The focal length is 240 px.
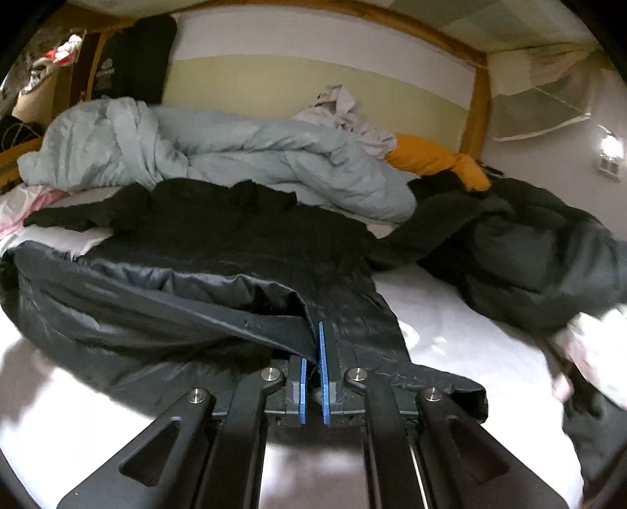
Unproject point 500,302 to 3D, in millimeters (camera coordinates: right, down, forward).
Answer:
(310, 76, 305)

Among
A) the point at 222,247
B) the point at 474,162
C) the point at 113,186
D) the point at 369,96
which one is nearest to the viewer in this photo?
the point at 222,247

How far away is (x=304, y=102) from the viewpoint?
0.884 metres

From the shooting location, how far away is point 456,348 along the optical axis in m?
0.273

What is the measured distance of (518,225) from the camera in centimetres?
28.7

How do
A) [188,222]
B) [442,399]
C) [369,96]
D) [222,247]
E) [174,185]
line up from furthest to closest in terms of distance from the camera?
1. [369,96]
2. [174,185]
3. [188,222]
4. [222,247]
5. [442,399]

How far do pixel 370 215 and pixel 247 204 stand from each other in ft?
1.143

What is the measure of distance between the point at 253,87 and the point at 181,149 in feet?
1.504

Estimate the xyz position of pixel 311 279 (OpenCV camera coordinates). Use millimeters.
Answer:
(-3, 37, 354)

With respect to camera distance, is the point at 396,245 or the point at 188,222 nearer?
the point at 396,245

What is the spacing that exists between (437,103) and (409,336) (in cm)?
110.6

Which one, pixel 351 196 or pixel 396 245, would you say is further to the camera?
pixel 351 196

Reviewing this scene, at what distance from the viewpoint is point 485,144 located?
850 mm

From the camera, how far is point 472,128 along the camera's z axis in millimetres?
864

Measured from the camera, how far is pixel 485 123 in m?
0.825

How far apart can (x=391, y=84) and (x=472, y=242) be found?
908mm

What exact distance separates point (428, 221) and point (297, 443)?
0.369m

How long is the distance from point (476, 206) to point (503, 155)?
0.786 m

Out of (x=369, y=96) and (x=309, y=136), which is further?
(x=369, y=96)

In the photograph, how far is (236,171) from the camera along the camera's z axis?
0.631 m

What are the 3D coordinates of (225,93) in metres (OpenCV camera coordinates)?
(-0.386, -0.715, 0.840)

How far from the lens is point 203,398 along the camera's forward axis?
0.061 metres

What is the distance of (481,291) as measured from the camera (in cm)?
34.0
